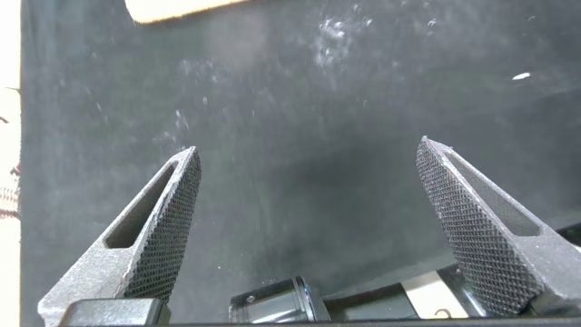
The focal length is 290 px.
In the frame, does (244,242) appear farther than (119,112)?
No

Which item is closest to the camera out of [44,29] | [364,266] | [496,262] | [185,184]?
[496,262]

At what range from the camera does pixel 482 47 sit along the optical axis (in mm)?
443

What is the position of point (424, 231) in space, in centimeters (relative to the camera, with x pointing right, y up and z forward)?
(16.7, -8.2, 35.0)

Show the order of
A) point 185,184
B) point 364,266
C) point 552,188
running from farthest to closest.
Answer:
point 552,188
point 364,266
point 185,184

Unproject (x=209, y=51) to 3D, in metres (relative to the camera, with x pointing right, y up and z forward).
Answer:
(-0.114, 0.168, 0.442)

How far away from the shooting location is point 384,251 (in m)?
0.342

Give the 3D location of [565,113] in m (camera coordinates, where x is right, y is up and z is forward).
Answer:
(0.388, 0.067, 0.402)

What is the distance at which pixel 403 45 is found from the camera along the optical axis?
0.444m

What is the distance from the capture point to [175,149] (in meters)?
0.387

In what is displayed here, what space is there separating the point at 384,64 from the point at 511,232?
0.402 meters

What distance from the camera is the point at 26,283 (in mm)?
333

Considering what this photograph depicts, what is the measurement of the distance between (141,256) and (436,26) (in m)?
0.527

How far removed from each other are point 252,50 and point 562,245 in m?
0.431

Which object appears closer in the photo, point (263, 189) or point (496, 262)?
point (496, 262)

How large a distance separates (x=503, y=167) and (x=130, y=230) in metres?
0.439

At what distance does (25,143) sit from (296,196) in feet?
1.221

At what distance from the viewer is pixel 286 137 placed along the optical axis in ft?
1.286

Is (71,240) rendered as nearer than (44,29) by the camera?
Yes

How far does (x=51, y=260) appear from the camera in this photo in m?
0.341

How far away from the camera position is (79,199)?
0.365 m

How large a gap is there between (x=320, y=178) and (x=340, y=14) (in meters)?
0.277

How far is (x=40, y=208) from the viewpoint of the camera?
0.362 metres
